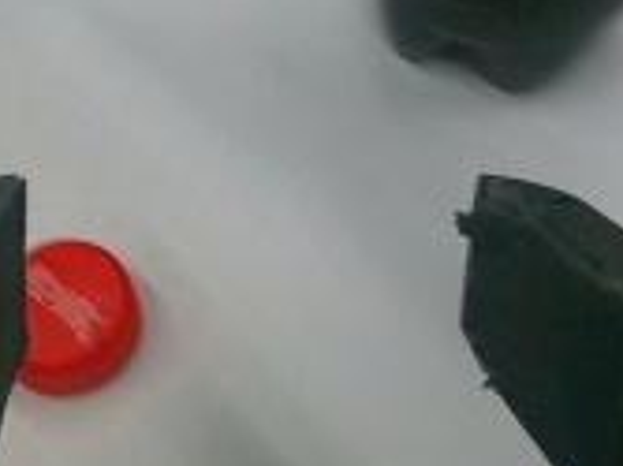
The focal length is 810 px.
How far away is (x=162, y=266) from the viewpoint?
0.17 meters

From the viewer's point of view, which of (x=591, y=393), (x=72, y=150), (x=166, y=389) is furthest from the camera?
(x=72, y=150)

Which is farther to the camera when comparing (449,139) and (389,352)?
(449,139)

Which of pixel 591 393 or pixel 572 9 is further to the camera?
pixel 572 9

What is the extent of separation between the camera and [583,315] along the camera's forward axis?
8.4cm

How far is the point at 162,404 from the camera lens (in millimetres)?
154

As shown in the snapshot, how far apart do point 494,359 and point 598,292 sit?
0.02 meters

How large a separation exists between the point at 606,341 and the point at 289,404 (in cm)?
8.5

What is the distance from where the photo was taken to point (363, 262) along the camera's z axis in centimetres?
17.2

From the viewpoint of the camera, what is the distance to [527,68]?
190 mm

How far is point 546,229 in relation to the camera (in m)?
0.09

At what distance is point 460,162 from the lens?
7.36 inches

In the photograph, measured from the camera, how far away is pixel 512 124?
19.2cm

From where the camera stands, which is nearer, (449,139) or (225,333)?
(225,333)

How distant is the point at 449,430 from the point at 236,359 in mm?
41

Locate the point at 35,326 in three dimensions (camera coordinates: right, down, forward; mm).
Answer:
(-53, 18, 151)

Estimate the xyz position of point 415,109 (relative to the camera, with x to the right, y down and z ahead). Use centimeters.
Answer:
(2.3, -2.9, 19.4)

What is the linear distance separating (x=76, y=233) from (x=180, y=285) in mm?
27

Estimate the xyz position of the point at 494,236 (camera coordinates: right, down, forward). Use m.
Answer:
(0.021, 0.000, 0.100)

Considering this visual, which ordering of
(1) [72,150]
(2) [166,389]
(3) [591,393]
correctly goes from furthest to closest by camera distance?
(1) [72,150] → (2) [166,389] → (3) [591,393]

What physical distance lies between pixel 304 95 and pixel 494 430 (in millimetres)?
87

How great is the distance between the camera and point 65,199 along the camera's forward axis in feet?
0.59

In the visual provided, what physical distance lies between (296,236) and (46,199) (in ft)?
0.19
